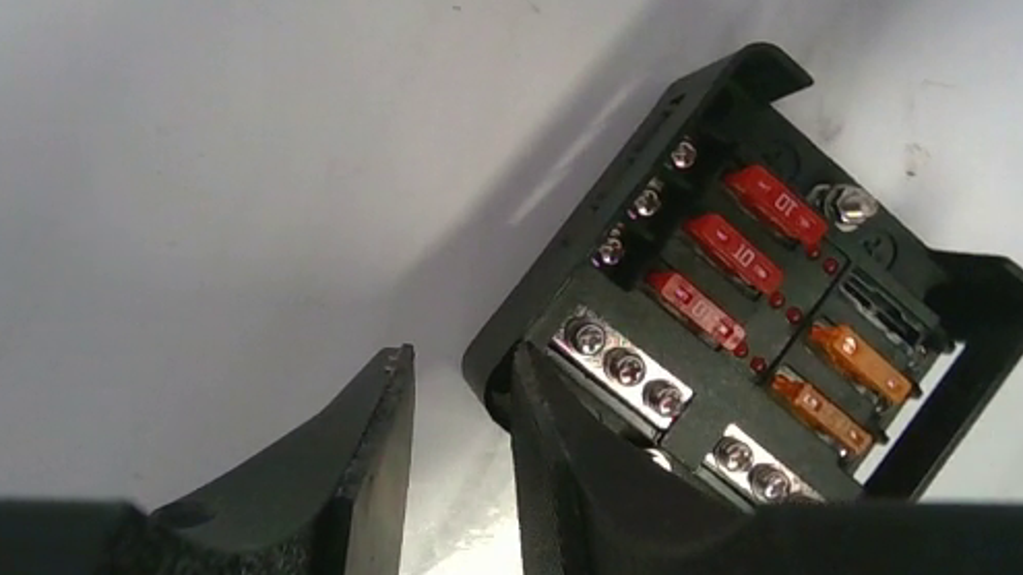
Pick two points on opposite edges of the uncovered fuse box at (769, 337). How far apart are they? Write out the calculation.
Physical size ≈ 8.7 cm
Opposite edges: (590, 197), (937, 467)
Size in the image = √((937 − 590)² + (467 − 197)²) = 440 px
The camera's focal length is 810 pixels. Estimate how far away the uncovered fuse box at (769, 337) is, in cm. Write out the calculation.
Distance = focal length × physical size ÷ size in the image = 810 × 8.7 ÷ 440 = 16.0 cm
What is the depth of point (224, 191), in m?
0.17
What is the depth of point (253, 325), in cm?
17.2
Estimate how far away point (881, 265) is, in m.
0.17
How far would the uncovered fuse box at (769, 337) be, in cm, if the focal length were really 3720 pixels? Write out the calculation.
Distance = focal length × physical size ÷ size in the image = 3720 × 8.7 ÷ 440 = 73.6 cm
